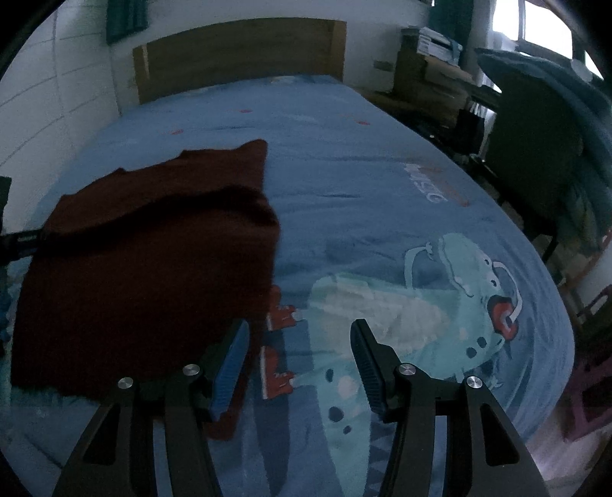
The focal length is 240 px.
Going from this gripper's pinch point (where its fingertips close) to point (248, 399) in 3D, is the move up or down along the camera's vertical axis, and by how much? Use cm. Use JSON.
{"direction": "down", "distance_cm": 7.5}

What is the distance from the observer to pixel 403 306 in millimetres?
221

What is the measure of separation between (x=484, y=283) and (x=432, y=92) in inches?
65.92

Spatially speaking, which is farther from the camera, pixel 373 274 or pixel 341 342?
pixel 373 274

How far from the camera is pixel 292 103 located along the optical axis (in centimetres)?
73.4

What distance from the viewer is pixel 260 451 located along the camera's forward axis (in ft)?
0.452

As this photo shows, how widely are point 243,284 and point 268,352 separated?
2.54 inches

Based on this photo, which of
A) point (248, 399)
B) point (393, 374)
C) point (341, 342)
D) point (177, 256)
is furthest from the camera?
point (177, 256)

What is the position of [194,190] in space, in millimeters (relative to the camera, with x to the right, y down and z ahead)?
(-143, -96, 286)

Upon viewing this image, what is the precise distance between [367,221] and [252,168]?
0.586 ft

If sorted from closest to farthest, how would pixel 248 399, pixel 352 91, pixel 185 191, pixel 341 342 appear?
pixel 248 399, pixel 341 342, pixel 185 191, pixel 352 91

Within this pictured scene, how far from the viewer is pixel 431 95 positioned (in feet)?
3.836

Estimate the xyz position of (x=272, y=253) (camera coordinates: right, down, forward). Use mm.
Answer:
(-27, -7, 225)

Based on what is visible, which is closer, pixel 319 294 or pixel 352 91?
pixel 319 294

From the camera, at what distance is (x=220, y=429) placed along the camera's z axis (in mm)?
138

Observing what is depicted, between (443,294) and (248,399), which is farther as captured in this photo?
(443,294)

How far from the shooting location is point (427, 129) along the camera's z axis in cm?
128.8

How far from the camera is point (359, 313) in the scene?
0.216m

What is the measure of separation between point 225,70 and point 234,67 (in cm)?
7.2

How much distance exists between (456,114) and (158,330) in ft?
6.823

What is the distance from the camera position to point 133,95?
1147mm

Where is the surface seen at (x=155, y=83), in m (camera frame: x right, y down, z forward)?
(-1.077, -1.317, 1.121)

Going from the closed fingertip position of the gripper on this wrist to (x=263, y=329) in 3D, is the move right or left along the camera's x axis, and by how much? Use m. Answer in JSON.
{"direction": "left", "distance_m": 0.034}

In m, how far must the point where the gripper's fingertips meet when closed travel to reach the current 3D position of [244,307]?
0.083

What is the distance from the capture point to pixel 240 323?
0.108 metres

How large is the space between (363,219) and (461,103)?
1.838 meters

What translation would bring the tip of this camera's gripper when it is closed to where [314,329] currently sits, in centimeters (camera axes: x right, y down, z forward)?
(1.1, 2.5, 7.6)
